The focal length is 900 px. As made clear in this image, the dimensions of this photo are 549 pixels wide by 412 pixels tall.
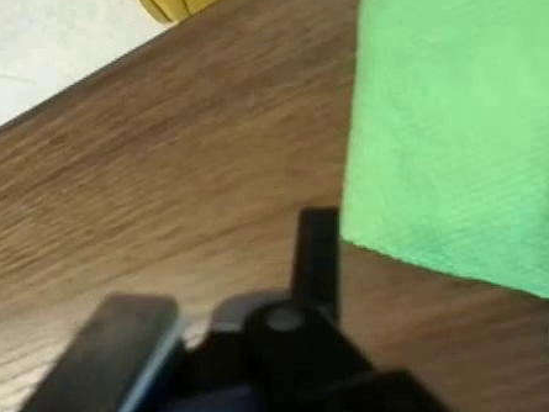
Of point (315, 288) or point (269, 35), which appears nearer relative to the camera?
point (315, 288)

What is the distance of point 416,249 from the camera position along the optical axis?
22.1 centimetres

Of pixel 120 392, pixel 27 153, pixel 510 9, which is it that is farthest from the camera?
pixel 27 153

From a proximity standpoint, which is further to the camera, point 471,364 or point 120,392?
point 471,364

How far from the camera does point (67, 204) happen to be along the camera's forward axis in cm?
29.1

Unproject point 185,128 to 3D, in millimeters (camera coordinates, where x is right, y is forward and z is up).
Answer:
(-25, 263, 22)

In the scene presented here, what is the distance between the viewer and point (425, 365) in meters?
0.250

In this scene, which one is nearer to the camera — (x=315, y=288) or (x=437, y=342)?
(x=315, y=288)

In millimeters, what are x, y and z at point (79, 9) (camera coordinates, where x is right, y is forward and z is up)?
(-248, 1190, 254)

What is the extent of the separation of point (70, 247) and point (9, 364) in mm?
53

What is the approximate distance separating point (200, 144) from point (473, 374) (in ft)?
0.327

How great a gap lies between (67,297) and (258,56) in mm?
106

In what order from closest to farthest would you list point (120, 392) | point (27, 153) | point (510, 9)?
point (120, 392), point (510, 9), point (27, 153)

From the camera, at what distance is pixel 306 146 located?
0.246 metres

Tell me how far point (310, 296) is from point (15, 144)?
0.189m

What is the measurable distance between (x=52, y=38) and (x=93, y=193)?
98.8 centimetres

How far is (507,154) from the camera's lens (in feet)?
0.674

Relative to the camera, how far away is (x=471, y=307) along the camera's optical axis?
239 millimetres

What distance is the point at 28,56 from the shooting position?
48.94 inches

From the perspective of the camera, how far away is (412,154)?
0.219 m

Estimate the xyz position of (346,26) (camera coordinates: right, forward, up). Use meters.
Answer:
(0.019, 0.232, 0.047)

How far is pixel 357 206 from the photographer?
22.8 centimetres

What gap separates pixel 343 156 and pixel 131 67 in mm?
71
